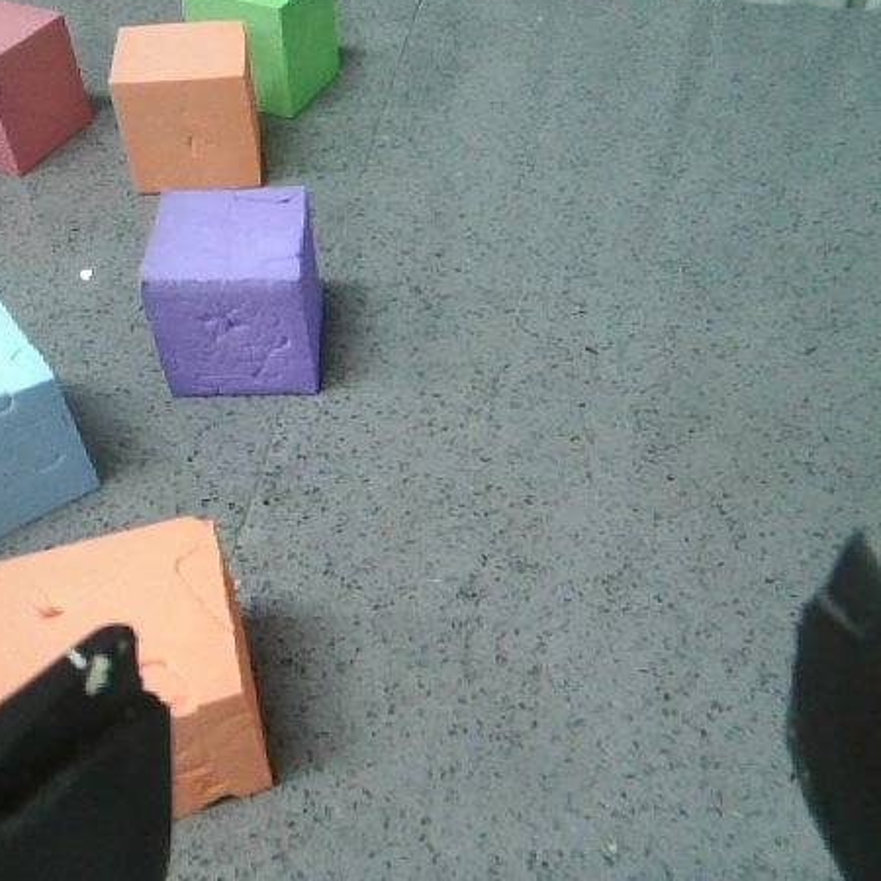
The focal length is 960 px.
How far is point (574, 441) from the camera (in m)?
0.378
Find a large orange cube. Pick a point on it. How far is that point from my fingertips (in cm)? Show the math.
Where the fingertips would meet: at (476, 686), depth ≈ 11.7 cm
Large orange cube: at (181, 81), depth ≈ 44.8 cm
Ahead = object depth - fingertip depth = 44.8 - 11.7 = 33.1 cm
Right of the fingertips ≈ -12.8 cm
Down from the fingertips ≈ -18.9 cm
Distance = √(ahead² + right² + down²) = √(33.1² + (-12.8)² + (-18.9)²) = 40.2 cm
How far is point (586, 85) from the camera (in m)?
0.569
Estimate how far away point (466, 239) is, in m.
0.466
